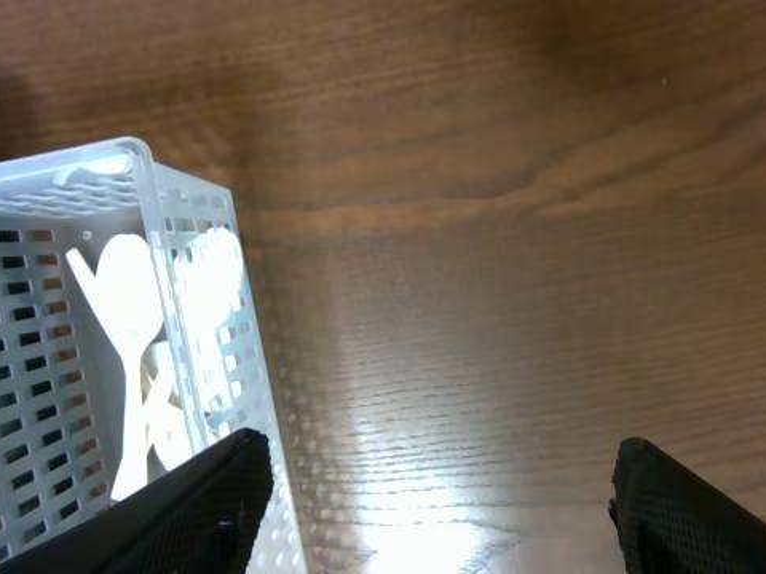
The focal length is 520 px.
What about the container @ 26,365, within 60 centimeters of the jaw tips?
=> yes
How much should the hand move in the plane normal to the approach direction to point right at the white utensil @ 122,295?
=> It's 17.2 centimeters to the left and 4.9 centimeters down.
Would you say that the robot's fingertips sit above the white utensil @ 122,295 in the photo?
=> No.
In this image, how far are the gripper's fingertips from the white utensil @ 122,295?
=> 25.2 centimeters from the fingertips.
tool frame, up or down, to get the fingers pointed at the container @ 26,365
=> In the gripper frame, pointing straight at the container @ 26,365 requires the gripper to move down.
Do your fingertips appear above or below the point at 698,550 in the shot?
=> In the shot, the fingertips are above the point at 698,550.
